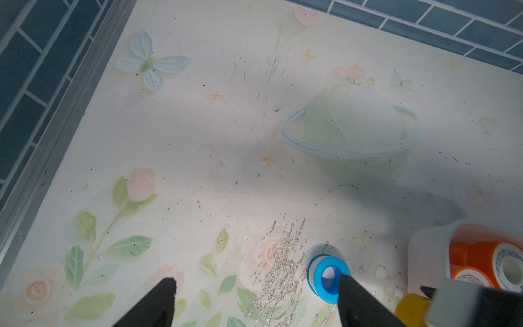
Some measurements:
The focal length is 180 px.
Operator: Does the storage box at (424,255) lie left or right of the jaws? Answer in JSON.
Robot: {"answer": "right"}
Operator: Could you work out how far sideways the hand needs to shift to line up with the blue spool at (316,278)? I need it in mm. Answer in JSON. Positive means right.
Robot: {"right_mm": 81}
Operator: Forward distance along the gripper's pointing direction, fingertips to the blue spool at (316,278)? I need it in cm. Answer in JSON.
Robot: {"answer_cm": 9.7}
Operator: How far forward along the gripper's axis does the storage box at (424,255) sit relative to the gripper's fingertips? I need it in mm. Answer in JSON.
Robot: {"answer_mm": 117}
